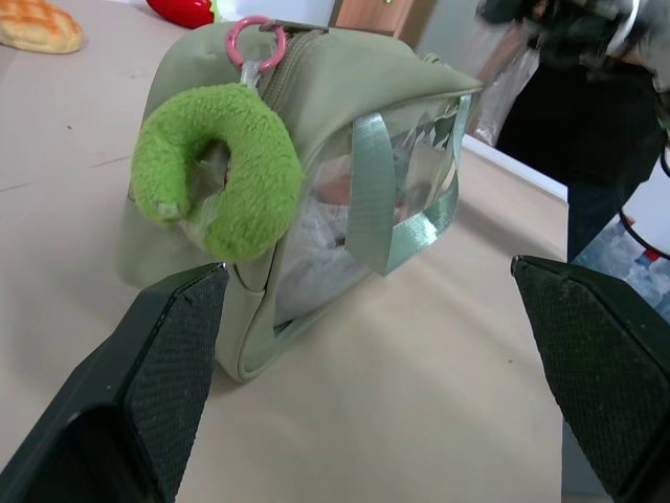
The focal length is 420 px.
The pouch at <345, 94> has a depth from the camera of 6.5 inches.
From where the picture was taken, the keychain at <225, 172> is about 5.9 inches away.
Of pixel <322, 271> and pixel <578, 416>, the one sitting further away is pixel <322, 271>.
From the camera's viewpoint, the closer of pixel <567, 319> and pixel <452, 362> is pixel <567, 319>.
Relative to the camera, pixel <270, 446> is deeper than pixel <300, 182> by 1.8 inches.
